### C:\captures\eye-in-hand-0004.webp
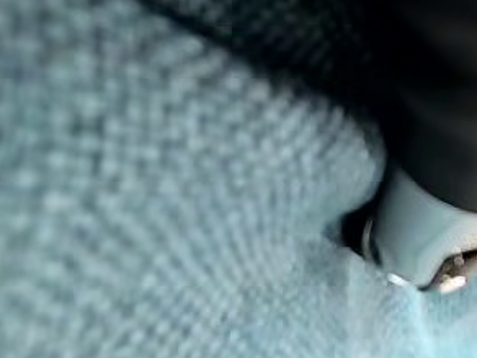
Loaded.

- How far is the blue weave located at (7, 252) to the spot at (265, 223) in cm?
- 3.7 cm
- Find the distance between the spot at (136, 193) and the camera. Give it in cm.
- 7.1 cm
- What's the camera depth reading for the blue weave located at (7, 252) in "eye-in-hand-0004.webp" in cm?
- 6.3 cm
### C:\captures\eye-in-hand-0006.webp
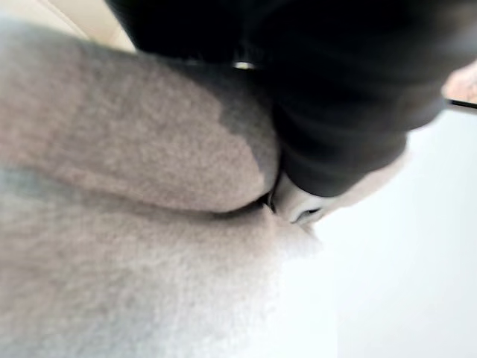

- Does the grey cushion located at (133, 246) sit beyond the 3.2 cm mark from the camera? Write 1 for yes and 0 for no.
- 1
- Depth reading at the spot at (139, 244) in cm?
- 6.5 cm
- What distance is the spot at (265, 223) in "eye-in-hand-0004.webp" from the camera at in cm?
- 8.3 cm
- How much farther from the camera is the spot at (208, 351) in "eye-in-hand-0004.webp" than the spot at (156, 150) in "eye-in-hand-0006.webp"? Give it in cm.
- 2.1 cm
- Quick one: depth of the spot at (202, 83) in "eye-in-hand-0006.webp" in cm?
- 6.0 cm
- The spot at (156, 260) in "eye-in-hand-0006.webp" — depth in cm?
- 6.6 cm
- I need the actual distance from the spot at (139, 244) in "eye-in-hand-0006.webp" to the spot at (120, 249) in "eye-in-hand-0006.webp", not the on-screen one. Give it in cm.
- 0.4 cm
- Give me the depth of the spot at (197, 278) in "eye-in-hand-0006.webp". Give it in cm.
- 7.0 cm
